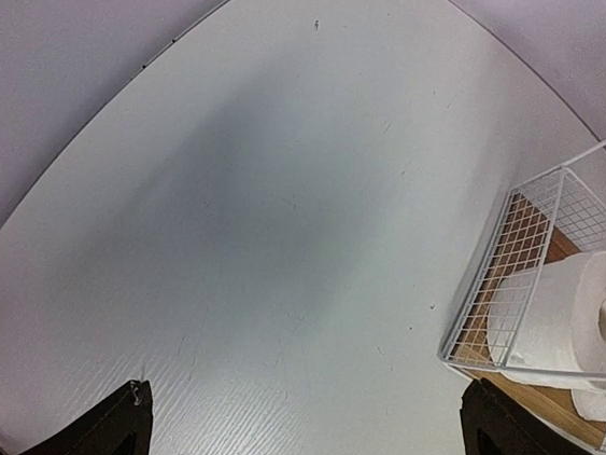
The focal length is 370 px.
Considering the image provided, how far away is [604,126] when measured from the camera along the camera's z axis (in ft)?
1.36

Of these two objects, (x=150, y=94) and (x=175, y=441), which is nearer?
(x=175, y=441)

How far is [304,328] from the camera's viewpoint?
0.912 feet

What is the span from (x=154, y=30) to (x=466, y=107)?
334 mm

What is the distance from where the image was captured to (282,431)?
256 mm

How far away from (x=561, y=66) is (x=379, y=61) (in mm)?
296

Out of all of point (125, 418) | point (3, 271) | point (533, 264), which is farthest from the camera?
point (533, 264)

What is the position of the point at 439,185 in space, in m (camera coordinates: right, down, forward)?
(0.130, -0.039, 0.331)

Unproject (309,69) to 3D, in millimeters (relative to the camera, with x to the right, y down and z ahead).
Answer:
(6, -152, 333)

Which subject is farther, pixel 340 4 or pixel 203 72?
pixel 340 4

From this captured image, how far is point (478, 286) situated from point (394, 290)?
0.279 ft

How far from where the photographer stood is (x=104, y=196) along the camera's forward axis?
0.27 metres

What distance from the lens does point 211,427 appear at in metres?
0.25

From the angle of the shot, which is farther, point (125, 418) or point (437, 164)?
point (437, 164)

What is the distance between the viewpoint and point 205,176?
290 millimetres

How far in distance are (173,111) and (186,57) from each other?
6.1 centimetres

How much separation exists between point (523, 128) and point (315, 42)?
26.6 centimetres

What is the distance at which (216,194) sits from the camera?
0.29 meters

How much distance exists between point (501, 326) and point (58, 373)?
14.37 inches

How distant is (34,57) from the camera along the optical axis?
19.2cm

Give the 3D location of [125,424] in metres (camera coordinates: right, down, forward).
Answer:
(-0.046, 0.051, 0.078)

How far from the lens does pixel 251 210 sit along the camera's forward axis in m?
0.29

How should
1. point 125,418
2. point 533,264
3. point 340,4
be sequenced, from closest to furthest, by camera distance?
point 125,418, point 533,264, point 340,4
